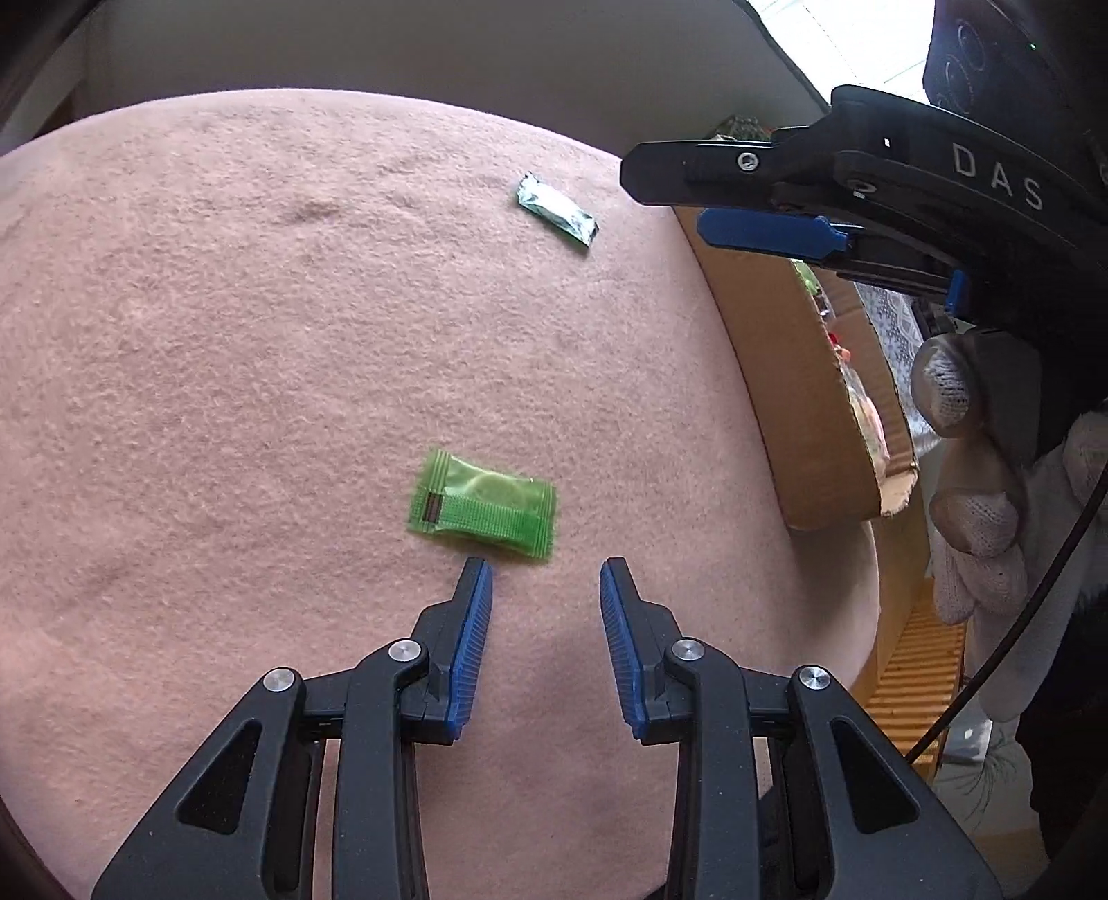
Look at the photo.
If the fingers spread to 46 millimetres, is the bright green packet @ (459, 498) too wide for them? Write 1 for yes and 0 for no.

0

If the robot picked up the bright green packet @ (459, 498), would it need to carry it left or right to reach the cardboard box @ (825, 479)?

right

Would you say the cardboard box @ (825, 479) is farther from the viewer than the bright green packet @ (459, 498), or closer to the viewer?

farther

